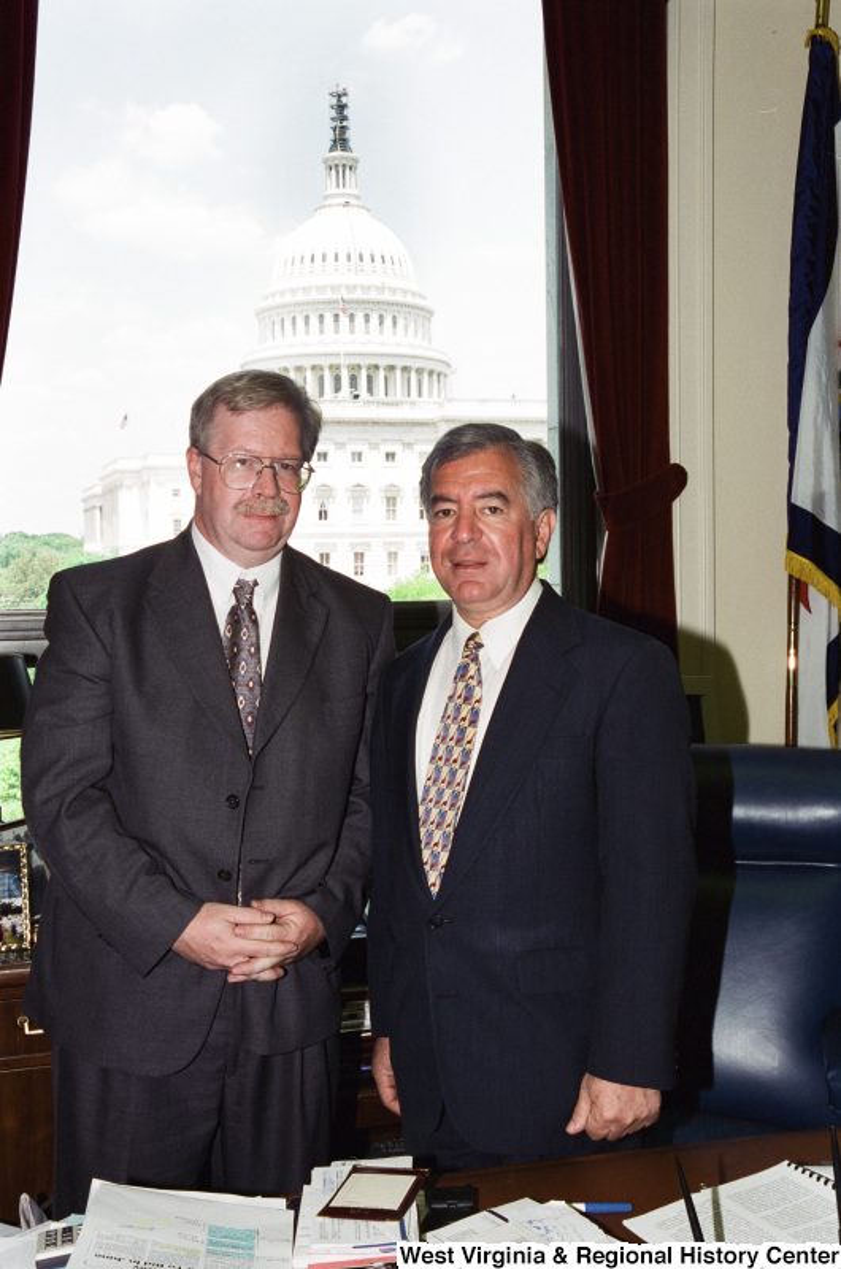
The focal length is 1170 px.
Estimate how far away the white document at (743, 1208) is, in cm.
126.5
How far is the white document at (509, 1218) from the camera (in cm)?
121.5
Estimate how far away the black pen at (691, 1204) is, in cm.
101.7
